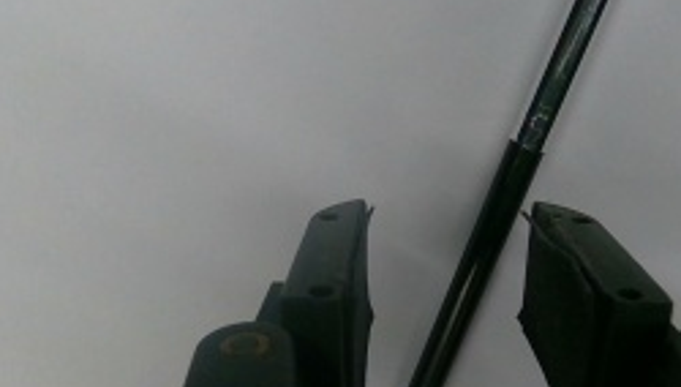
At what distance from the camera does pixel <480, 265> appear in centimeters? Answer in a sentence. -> The depth of pixel <480, 265> is 12 cm.
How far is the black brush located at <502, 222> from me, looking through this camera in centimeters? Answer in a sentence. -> From where the picture was taken, the black brush located at <502, 222> is about 12 cm away.
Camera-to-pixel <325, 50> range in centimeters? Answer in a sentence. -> The photo places pixel <325, 50> at a depth of 13 cm.
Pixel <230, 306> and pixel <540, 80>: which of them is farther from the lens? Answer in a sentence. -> Given pixel <230, 306> and pixel <540, 80>, the farther one from the lens is pixel <230, 306>.
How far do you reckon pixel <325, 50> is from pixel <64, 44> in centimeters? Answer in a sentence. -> Taking depth into account, pixel <325, 50> and pixel <64, 44> are 6 cm apart.
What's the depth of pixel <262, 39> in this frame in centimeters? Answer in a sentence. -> The depth of pixel <262, 39> is 13 cm.
